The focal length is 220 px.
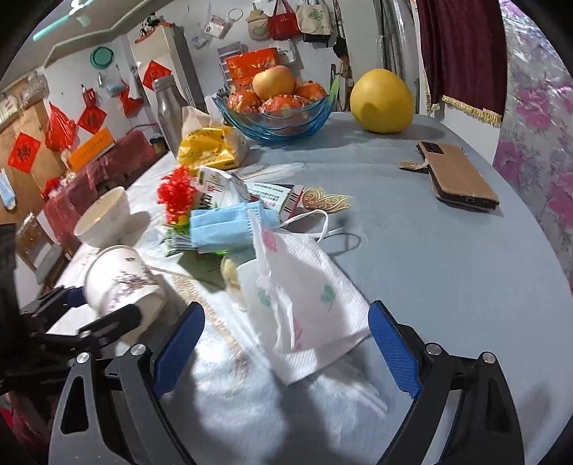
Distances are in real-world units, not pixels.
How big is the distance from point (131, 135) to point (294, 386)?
1.97 metres

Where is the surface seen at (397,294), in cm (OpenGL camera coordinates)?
(8.3, -4.6, -14.6)

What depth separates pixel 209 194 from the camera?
21.7 cm

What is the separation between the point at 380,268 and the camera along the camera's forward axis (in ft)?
0.55

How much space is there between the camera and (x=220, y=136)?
0.34m

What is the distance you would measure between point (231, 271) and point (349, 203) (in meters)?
0.14

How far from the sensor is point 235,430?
96 millimetres

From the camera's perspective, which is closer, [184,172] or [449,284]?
[449,284]

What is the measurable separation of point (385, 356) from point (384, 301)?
67 mm

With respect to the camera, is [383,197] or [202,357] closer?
[202,357]

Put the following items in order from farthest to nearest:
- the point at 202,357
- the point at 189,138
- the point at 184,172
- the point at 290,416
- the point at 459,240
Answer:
the point at 189,138, the point at 184,172, the point at 459,240, the point at 202,357, the point at 290,416

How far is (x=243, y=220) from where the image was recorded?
6.54 inches

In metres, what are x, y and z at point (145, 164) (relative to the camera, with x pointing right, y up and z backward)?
(-1.178, 0.588, -1.531)

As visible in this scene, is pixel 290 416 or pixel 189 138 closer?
pixel 290 416

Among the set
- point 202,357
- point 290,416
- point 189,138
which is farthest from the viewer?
point 189,138

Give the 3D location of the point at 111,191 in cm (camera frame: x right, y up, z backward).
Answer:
(-32.1, 8.0, -31.1)

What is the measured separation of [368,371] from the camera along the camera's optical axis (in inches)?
4.43

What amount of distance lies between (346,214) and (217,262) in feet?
0.45

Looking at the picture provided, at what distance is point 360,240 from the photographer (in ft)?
0.63

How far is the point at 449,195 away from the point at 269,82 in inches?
13.64

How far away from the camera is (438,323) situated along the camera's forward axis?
0.12m

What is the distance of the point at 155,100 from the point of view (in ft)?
6.16

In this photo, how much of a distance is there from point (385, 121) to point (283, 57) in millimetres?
1991
